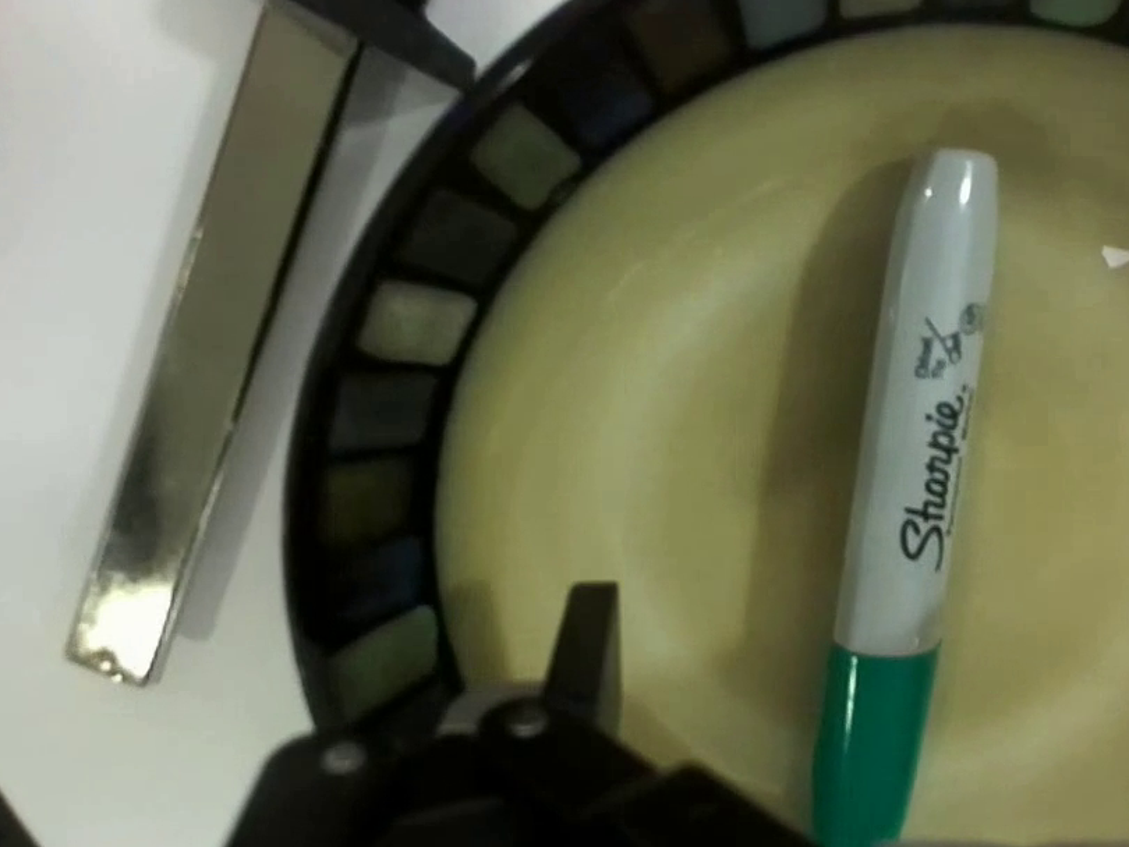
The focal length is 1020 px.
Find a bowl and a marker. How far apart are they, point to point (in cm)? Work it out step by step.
Bowl: at (622, 390), depth ≈ 17.6 cm
Marker: at (909, 502), depth ≈ 17.2 cm
Offset across the image ≈ 5.2 cm
Depth offset = 17.6 − 17.2 = 0.4 cm
Straight-line distance = √(offset across the image² + depth offset²) = √(5.2² + 0.4²) = 5.2 cm
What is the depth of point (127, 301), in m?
0.19
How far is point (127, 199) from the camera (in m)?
0.18
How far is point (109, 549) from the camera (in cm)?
18.8
